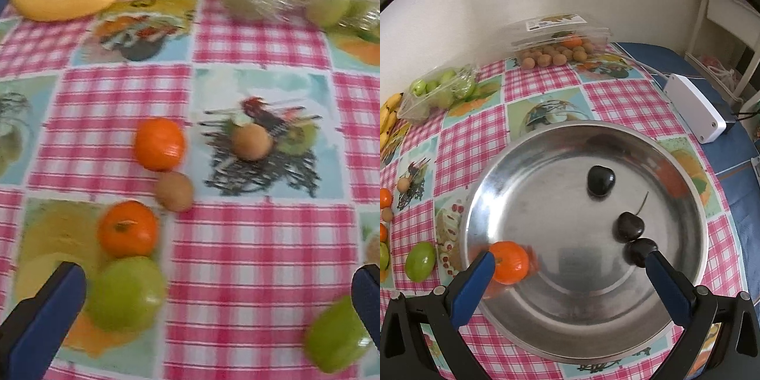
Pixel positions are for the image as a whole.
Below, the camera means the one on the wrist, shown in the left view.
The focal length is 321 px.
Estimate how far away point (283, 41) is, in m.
0.282
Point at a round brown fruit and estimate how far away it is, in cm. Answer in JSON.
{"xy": [251, 141], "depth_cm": 21.7}
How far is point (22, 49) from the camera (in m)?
0.300
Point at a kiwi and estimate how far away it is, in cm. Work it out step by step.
Location: (175, 191)
Opposite edges: (174, 171), (174, 212)
Apparent span = 212 - 171 = 41 px
Physical span ~ 2.6 cm
Distance from the camera = focal length * physical span / apparent span = 321 * 2.6 / 41 = 20.4 cm
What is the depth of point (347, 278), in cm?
19.0
